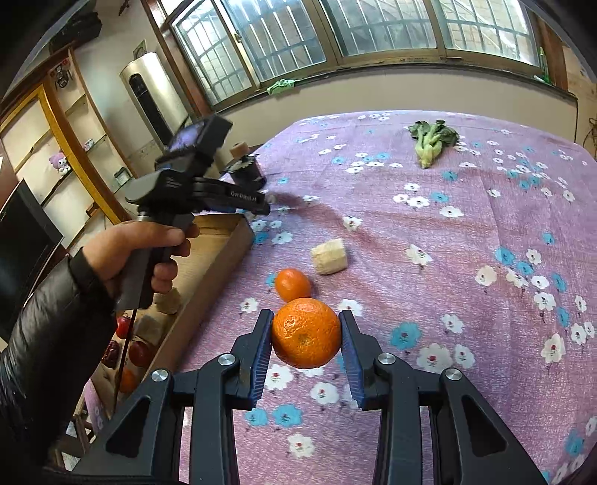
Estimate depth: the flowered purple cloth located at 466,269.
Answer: Looks like 16.7 cm.
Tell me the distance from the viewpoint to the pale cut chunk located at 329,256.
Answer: Roughly 20.7 cm from the viewpoint.
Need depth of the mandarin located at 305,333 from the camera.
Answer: The mandarin located at 305,333 sits about 10.1 cm away.
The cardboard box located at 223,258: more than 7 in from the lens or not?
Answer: yes
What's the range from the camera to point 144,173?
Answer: It's about 165.8 cm away.
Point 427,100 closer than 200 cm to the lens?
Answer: yes
